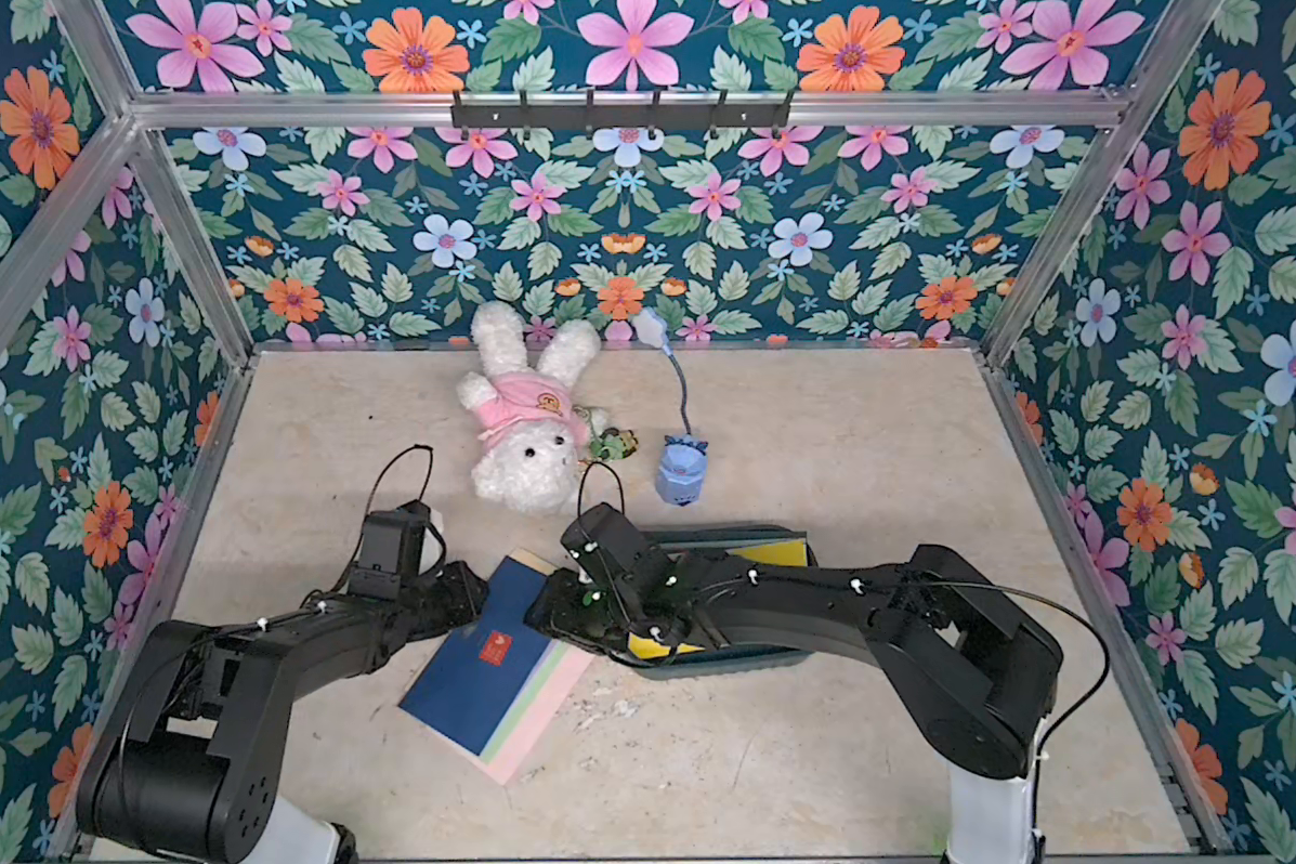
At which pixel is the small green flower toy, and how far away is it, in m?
(618, 445), 1.084 m
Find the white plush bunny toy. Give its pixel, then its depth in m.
(532, 432), 0.990 m
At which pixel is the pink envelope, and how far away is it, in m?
(571, 668), 0.905 m
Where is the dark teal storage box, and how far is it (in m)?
(719, 541), 0.922 m
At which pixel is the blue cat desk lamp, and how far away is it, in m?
(682, 465), 0.986 m
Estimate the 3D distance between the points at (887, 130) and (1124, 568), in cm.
62.1
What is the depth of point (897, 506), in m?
1.05
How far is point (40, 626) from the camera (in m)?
0.84
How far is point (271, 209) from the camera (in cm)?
107.1
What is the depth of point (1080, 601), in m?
0.97
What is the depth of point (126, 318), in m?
0.99
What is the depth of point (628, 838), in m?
0.80
